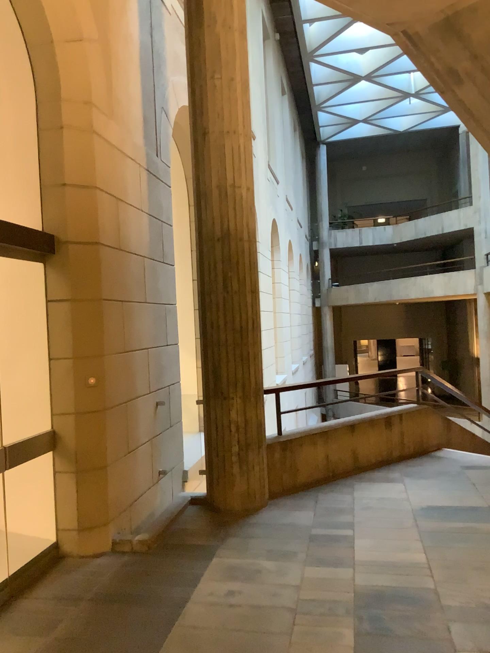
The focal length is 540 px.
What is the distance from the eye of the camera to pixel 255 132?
4.66 metres

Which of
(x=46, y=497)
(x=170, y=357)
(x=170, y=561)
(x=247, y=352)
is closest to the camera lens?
(x=170, y=561)

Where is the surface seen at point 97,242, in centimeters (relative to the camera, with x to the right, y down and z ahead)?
(-102, -54, 377)

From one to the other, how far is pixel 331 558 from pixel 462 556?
82cm

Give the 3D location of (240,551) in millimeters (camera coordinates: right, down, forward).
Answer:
(-27, 1542, 3609)

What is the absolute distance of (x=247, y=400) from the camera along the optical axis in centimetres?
442

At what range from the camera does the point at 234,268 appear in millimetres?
4383

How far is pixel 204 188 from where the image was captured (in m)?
4.38

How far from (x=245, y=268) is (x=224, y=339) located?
1.99 ft

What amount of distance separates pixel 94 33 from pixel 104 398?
2.52 meters

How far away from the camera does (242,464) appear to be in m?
4.39

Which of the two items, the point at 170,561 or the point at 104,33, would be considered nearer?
the point at 170,561

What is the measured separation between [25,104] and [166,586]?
3354mm

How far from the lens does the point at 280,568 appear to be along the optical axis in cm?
333

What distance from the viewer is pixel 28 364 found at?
388 centimetres

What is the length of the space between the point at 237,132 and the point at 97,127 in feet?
3.82

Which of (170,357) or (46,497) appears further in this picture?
(170,357)

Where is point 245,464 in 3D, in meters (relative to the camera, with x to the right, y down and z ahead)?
(0.01, 1.18, 4.40)

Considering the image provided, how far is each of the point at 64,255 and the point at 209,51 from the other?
2099mm

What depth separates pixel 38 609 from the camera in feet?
9.72

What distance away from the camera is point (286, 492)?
4828mm

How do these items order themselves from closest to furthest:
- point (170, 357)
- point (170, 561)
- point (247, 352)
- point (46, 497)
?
point (170, 561)
point (46, 497)
point (247, 352)
point (170, 357)

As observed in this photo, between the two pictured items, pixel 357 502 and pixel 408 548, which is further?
pixel 357 502
